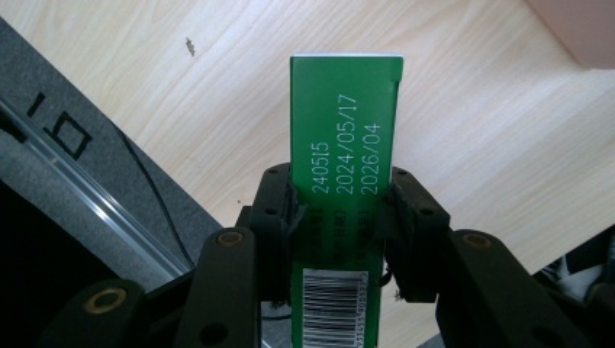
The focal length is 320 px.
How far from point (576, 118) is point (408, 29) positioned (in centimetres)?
16.1

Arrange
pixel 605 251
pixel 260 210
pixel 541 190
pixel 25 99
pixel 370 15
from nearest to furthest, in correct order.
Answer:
pixel 260 210 → pixel 370 15 → pixel 541 190 → pixel 605 251 → pixel 25 99

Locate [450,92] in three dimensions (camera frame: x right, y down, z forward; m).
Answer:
(0.123, -0.070, 0.269)

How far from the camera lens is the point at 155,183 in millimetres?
1045

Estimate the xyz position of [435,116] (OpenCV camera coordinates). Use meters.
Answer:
(0.113, -0.050, 0.275)

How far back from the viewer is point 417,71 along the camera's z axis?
0.267 metres

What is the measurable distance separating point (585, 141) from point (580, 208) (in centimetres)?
6.2

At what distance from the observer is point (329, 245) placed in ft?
0.315

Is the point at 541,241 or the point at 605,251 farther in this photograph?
the point at 605,251

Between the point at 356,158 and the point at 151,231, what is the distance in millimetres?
1174

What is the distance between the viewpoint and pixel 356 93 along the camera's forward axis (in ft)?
0.279

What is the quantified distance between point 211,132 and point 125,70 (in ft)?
0.328

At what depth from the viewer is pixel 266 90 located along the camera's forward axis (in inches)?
11.31

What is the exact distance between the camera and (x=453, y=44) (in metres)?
0.258

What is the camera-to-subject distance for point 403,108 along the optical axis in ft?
0.908

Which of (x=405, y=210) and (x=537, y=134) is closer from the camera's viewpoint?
(x=405, y=210)

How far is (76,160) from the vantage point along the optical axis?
105.8cm

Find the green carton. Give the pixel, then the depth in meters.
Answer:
[347,152], 0.090 meters
